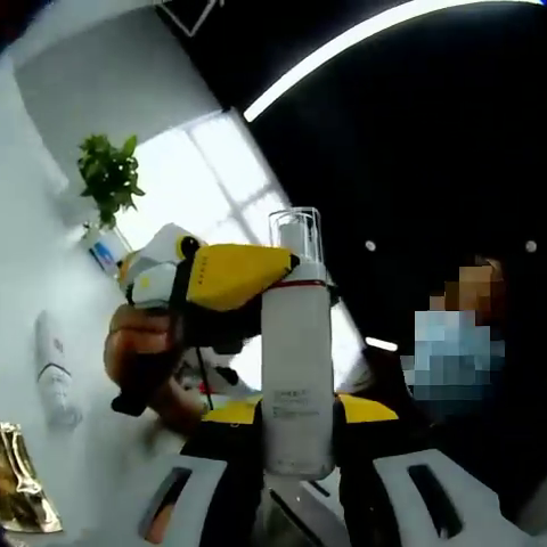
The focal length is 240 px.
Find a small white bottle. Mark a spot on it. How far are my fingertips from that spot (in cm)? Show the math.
Where the fingertips would meet: at (289, 381), depth ≈ 12.4 cm
Small white bottle: at (298, 401), depth ≈ 8.8 cm
Ahead = object depth − fingertip depth = 8.8 − 12.4 = -3.6 cm
Right of the fingertips ≈ 0.4 cm
Down from the fingertips ≈ -0.6 cm
Distance = √(ahead² + right² + down²) = √((-3.6)² + 0.4² + (-0.6)²) = 3.7 cm
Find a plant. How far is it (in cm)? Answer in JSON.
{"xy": [107, 168], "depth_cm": 57.6}
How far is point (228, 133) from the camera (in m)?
2.352
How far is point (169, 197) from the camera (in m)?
2.089
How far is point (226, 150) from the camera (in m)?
2.375
